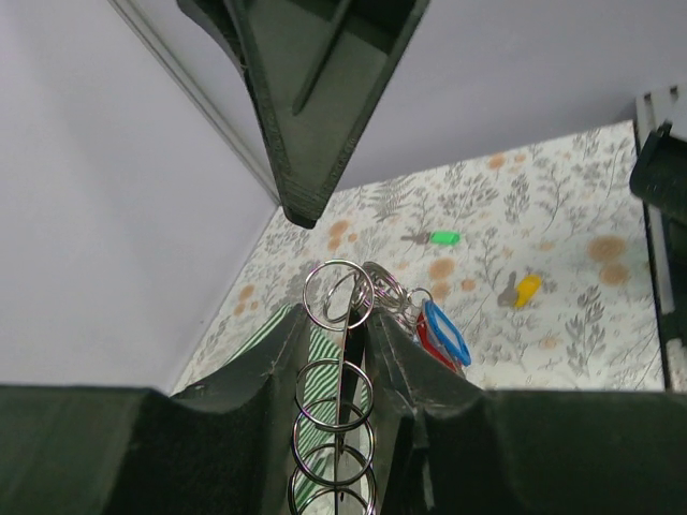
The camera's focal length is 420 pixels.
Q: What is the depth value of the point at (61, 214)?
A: 64.7 cm
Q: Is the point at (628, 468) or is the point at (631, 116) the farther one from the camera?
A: the point at (631, 116)
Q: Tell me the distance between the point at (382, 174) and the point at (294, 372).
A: 81.7 cm
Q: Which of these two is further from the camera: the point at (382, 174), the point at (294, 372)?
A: the point at (382, 174)
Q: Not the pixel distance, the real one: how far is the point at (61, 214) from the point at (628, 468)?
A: 77.9 cm
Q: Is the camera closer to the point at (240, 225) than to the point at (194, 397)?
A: no
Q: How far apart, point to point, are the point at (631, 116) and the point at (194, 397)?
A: 77.8 cm
